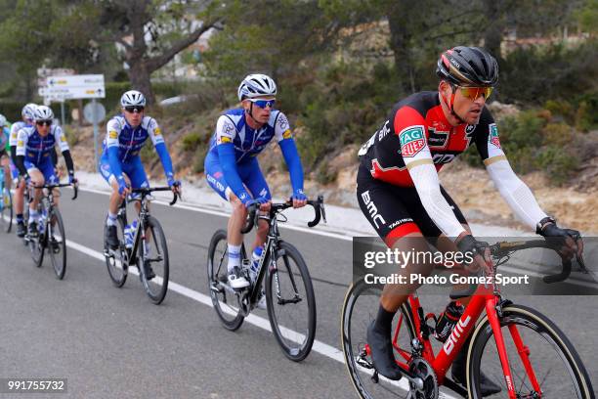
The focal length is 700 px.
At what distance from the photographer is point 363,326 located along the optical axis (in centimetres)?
431

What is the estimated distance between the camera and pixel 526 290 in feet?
22.7

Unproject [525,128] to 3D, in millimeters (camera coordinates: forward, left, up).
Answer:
(12039, -3893, 1219)

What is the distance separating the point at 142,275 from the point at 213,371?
2527 mm

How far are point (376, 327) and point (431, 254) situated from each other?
564mm

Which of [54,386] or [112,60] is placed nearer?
[54,386]

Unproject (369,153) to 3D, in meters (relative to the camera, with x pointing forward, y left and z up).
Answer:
(4.27, -0.43, 0.28)

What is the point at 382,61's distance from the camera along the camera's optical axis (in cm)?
1703

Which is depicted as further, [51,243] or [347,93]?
[347,93]

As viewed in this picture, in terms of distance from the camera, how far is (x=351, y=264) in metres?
8.45

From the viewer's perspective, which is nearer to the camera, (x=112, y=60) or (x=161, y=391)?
(x=161, y=391)

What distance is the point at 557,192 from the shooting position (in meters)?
10.3

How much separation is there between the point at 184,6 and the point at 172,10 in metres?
0.54

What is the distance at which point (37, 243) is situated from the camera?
915cm

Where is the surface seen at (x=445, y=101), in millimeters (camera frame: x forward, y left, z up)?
(3674, -767, 516)

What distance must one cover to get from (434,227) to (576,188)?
6.82m

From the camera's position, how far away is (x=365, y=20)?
14.6 m

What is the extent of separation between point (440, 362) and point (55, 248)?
6.16 metres

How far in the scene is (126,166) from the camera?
804 centimetres

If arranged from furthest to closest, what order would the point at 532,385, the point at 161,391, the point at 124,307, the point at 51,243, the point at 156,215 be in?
the point at 156,215 > the point at 51,243 > the point at 124,307 > the point at 161,391 > the point at 532,385

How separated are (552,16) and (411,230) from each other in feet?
38.9

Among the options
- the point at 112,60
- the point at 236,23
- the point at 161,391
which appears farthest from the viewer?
the point at 112,60

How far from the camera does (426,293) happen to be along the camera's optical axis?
16.9ft
